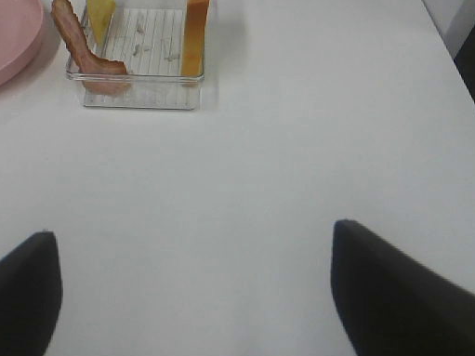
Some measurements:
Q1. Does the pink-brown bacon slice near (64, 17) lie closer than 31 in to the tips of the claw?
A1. Yes

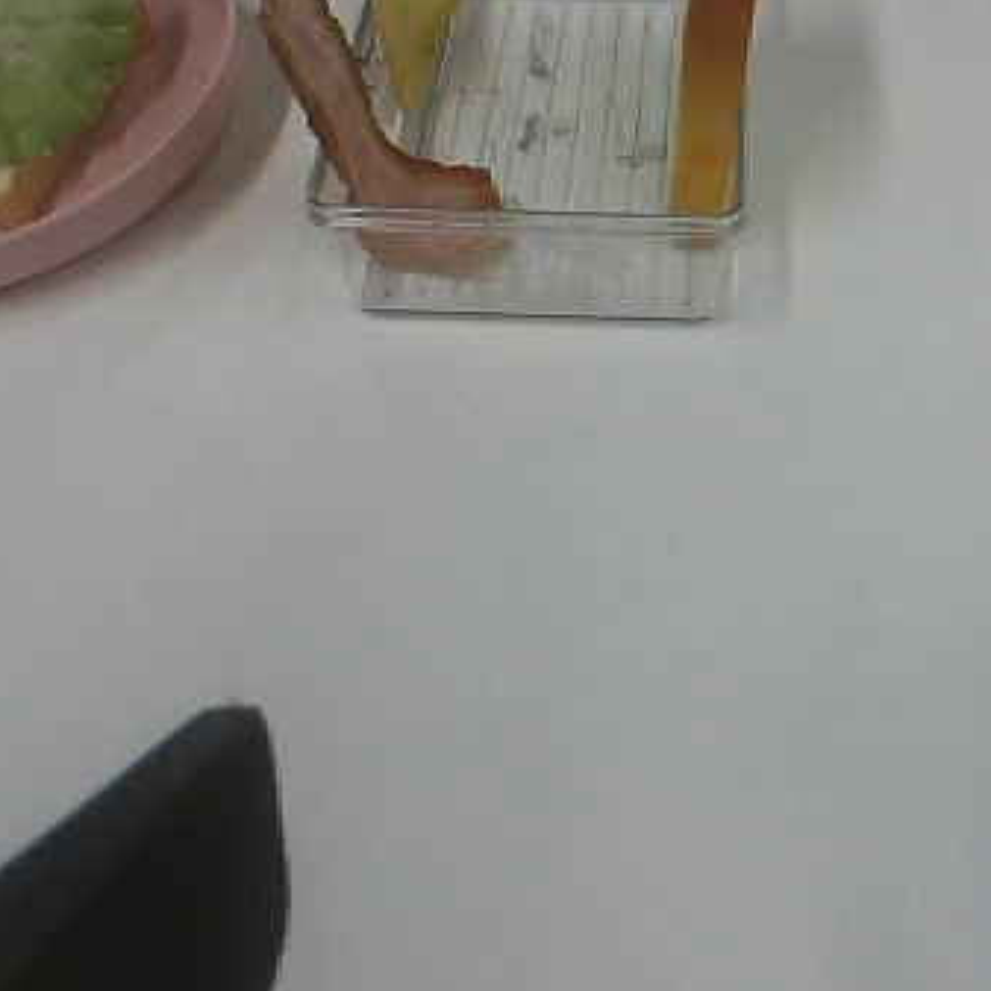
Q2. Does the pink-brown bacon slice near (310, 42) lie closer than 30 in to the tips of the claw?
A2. Yes

